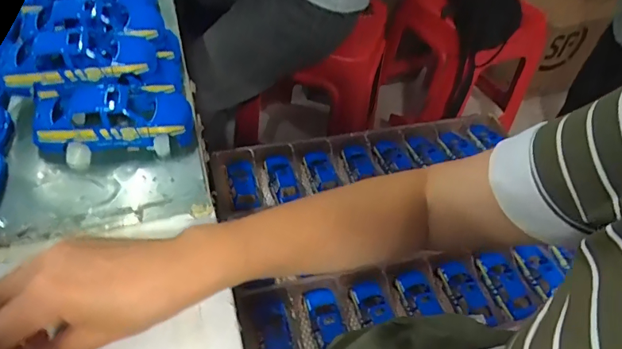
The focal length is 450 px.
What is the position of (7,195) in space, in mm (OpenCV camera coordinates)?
(-243, 17, 363)

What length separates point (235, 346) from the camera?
305 millimetres

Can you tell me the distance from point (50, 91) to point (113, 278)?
24.3cm

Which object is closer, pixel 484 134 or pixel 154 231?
pixel 154 231

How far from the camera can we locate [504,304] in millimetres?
743

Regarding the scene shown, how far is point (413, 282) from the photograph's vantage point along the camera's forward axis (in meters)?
0.75

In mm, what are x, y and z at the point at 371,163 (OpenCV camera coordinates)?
(129, -24, 952)

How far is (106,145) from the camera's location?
401 mm

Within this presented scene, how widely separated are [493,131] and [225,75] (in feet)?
2.11

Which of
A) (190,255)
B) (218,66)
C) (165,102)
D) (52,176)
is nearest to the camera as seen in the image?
(190,255)

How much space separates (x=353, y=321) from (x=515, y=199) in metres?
0.46

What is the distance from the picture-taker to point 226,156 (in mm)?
891

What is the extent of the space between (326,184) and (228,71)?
32.7 centimetres

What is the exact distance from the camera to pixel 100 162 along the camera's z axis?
0.40 metres

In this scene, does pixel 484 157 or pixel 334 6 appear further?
pixel 334 6

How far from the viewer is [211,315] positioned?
1.020 ft

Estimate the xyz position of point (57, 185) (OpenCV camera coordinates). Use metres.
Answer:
(-0.210, 0.009, 0.375)

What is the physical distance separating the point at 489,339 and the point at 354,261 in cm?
23.7

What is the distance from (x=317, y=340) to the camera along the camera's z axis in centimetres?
68.5

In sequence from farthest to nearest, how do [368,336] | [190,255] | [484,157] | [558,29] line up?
[558,29]
[368,336]
[484,157]
[190,255]

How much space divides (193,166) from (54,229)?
0.12m

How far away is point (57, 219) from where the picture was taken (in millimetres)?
354

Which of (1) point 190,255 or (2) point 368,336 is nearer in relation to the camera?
(1) point 190,255
